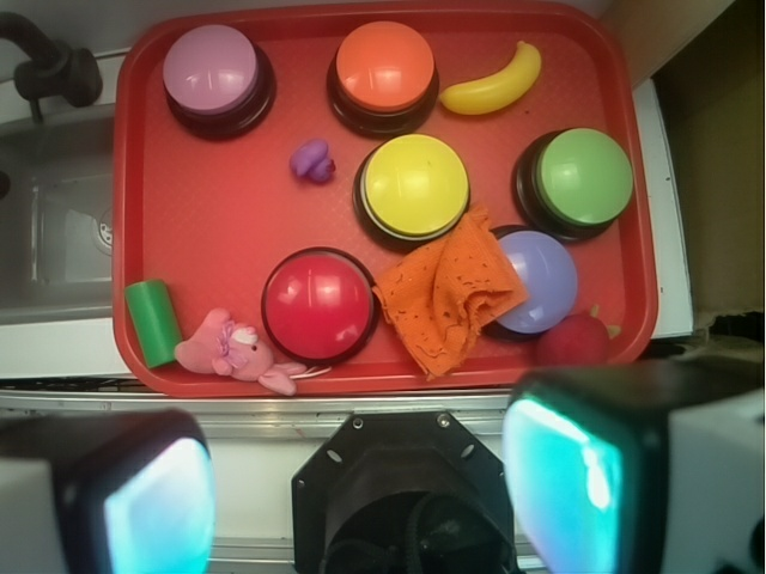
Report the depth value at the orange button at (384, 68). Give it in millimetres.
277 millimetres.
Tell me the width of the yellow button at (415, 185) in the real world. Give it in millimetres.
75 millimetres.
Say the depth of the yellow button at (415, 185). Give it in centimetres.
27.0 centimetres.
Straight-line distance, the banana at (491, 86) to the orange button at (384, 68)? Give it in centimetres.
8.2 centimetres.
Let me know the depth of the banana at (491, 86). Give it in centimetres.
28.9 centimetres.
